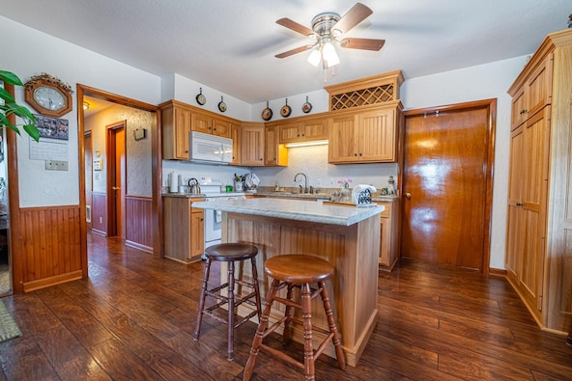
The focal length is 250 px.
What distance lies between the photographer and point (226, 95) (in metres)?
4.41

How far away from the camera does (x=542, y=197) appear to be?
1946 mm

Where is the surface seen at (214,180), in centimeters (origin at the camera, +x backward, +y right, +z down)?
(-438, -125, -16)

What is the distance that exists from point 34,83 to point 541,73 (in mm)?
4622

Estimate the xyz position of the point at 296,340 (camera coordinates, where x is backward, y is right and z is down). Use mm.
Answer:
(-1702, 71, 1040)

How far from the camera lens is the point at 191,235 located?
3295mm

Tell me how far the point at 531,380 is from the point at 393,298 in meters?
1.06

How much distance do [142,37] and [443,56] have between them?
3.33 metres

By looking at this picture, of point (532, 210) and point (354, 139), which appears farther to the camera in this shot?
point (354, 139)

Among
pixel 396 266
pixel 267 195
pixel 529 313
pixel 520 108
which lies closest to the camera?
pixel 529 313

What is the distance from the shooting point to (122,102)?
3.28 meters

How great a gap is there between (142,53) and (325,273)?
3.26m

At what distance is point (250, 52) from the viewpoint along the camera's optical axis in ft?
9.56

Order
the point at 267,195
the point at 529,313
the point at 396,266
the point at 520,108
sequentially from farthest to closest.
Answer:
the point at 267,195
the point at 396,266
the point at 520,108
the point at 529,313

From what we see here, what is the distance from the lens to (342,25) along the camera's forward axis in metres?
1.97

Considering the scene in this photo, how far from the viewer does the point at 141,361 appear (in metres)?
1.50

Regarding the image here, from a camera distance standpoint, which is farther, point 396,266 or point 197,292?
point 396,266

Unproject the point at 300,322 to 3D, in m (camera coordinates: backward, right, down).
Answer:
(-1.68, 0.10, 0.91)

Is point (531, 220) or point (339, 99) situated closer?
point (531, 220)

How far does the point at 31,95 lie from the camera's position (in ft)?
8.10

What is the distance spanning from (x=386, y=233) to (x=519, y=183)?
1.40 meters

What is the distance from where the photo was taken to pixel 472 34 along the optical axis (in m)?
2.48

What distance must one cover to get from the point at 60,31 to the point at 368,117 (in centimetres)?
360
